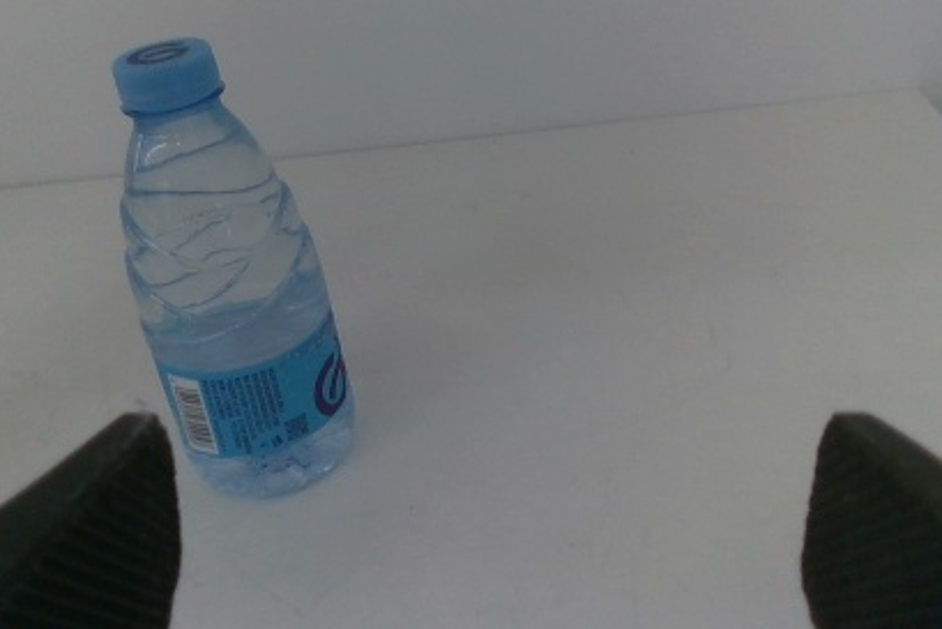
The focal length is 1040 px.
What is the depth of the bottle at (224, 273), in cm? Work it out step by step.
Real size ≈ 16.6 cm
Opposite edges: (159, 45), (287, 492)
Apparent size = √((287 − 159)² + (492 − 45)²) = 465 px
Distance from the camera = focal length × real size / apparent size = 1040 × 16.6 / 465 = 37.1 cm
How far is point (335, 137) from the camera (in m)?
0.66
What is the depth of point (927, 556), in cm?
9.2
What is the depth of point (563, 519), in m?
0.36
